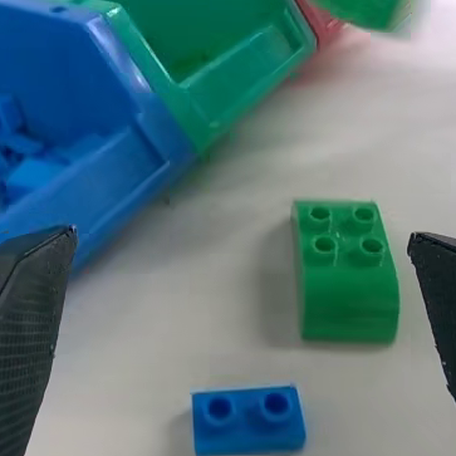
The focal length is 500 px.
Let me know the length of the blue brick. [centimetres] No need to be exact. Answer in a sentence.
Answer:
It's about 3 cm long.
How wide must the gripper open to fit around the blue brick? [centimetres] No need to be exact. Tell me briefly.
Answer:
2 cm, roughly.
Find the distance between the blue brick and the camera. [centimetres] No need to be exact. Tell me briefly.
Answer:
Close to 14 cm.
